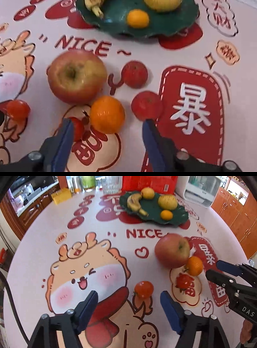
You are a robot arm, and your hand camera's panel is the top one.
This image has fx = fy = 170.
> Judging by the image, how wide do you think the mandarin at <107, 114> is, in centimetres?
Roughly 4 centimetres.
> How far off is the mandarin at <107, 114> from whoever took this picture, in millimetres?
Its depth is about 158 millimetres.
